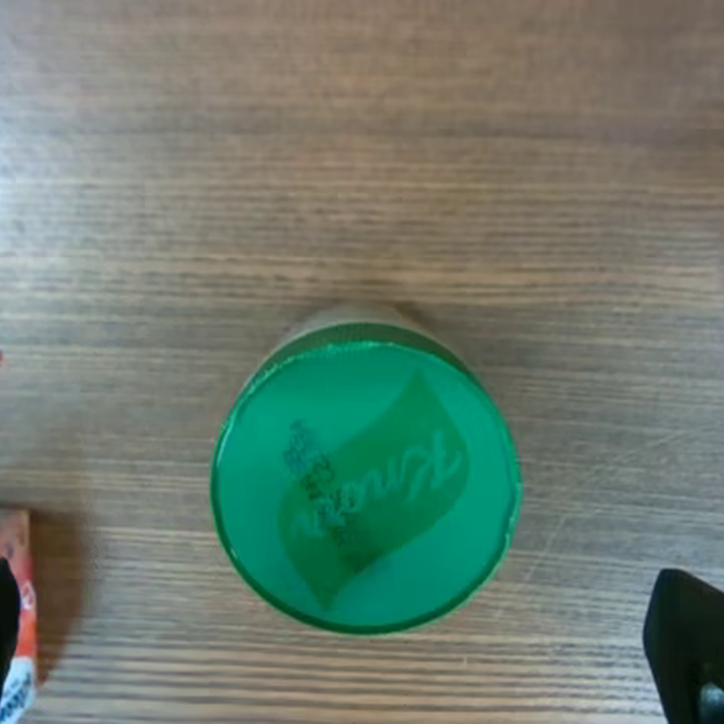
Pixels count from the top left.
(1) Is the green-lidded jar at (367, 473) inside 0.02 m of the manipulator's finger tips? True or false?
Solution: False.
